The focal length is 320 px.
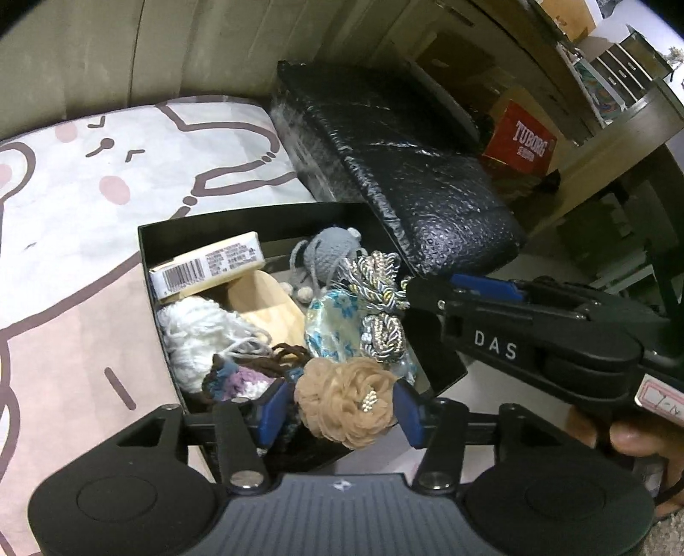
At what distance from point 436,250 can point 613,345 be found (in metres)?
0.220

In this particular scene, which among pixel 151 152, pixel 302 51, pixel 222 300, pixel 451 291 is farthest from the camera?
pixel 302 51

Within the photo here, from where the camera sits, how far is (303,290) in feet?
0.883

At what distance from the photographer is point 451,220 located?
31.3 cm

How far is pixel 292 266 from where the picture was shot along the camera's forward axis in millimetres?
266

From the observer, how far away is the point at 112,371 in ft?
0.597

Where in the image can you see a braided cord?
(378, 295)

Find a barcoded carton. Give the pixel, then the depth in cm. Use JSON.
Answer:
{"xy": [205, 265], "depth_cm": 18.4}

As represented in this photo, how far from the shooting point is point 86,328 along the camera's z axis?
18.3cm

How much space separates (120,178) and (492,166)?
1.715ft

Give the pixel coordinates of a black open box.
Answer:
(148, 244)

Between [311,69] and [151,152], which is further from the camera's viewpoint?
[311,69]

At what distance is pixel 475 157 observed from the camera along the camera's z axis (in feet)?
1.313

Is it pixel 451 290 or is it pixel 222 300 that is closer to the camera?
pixel 451 290

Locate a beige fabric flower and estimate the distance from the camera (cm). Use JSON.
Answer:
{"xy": [346, 400], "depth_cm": 13.2}

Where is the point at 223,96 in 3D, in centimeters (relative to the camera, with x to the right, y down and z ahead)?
(-16.3, -30.0, 34.5)

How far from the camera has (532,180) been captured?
0.544 m

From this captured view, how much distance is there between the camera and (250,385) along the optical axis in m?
0.174

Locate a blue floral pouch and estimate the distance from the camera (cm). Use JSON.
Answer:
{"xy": [329, 325], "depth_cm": 22.9}

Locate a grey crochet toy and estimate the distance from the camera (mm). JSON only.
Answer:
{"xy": [331, 248], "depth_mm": 260}

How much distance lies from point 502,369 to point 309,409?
0.275ft

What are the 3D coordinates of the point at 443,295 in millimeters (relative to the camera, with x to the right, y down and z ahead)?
(53, -9, 160)
